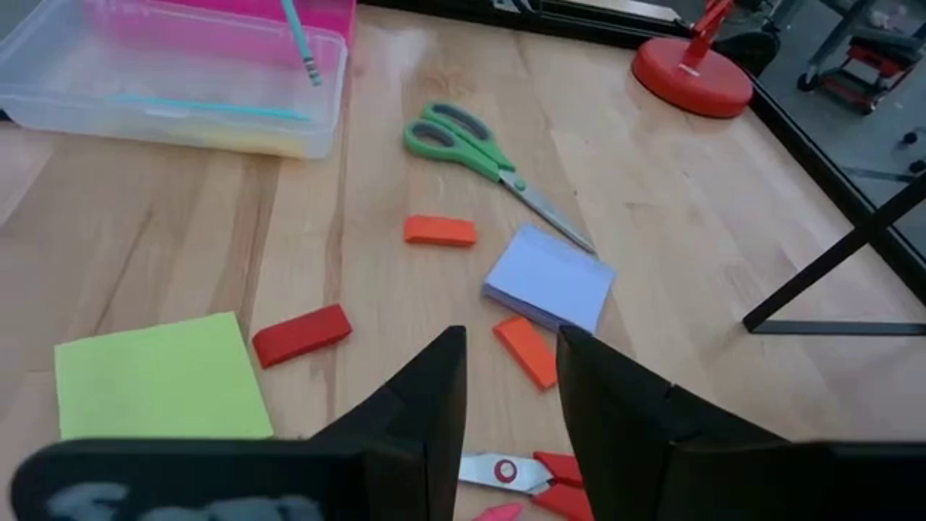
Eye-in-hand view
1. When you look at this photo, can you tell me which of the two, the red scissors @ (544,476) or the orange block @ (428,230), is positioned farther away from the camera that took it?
the orange block
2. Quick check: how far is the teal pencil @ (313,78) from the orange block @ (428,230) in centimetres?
19.1 cm
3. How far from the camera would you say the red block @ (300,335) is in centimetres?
25.3 cm
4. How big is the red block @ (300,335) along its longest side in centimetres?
4.9 cm
